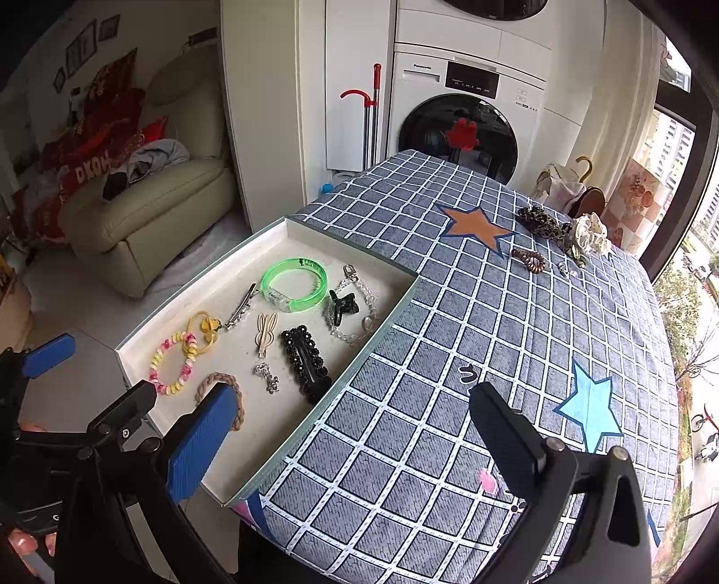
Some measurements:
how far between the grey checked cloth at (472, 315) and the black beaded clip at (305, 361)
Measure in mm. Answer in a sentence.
The Euclidean distance from the grey checked cloth at (472, 315) to the black beaded clip at (305, 361) measures 198 millimeters.
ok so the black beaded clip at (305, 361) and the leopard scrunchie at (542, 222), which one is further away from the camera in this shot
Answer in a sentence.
Measured from the camera, the farther of the black beaded clip at (305, 361) and the leopard scrunchie at (542, 222) is the leopard scrunchie.
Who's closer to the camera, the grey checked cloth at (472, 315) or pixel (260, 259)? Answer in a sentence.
The grey checked cloth at (472, 315) and pixel (260, 259) differ in depth, and the closer of them is the grey checked cloth at (472, 315).
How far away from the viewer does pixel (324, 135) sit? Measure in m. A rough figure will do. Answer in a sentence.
In this image, the depth of pixel (324, 135) is roughly 1.00 meters.
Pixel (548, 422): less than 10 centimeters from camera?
no
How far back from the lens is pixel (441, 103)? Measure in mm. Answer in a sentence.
Relative to the camera, pixel (441, 103) sits at a depth of 785 millimeters.
